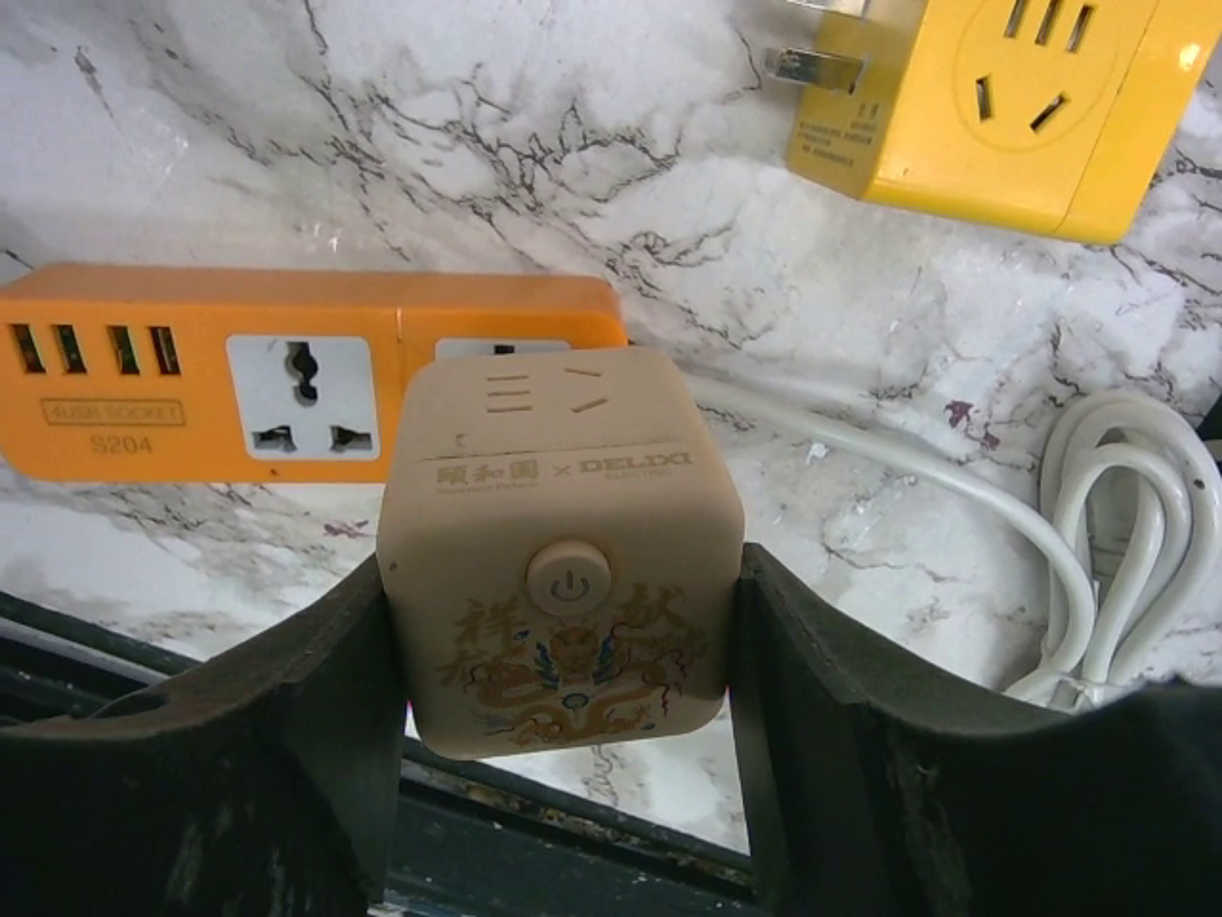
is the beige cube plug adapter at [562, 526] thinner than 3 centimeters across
No.
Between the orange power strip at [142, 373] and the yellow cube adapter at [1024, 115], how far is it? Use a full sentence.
distance from the yellow cube adapter at [1024, 115] to the orange power strip at [142, 373] is roughly 20.3 centimeters
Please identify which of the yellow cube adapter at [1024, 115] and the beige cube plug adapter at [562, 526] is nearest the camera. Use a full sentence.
The yellow cube adapter at [1024, 115] and the beige cube plug adapter at [562, 526] differ in depth, and the closer of them is the beige cube plug adapter.
